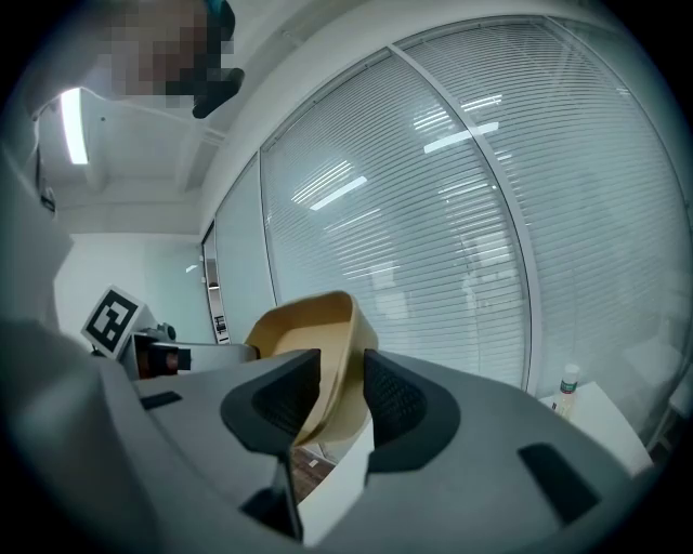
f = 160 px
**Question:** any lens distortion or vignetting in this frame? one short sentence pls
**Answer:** Yes, it's a fisheye view with strong curvature and dark corners.

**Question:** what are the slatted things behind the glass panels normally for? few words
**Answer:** blocking light and giving privacy

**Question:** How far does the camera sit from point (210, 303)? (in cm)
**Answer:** roughly 197.0 cm

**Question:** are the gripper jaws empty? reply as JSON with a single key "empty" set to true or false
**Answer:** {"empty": false}

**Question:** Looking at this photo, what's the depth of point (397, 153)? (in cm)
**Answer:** roughly 49.4 cm

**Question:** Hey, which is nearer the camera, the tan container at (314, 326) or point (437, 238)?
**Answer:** the tan container at (314, 326)

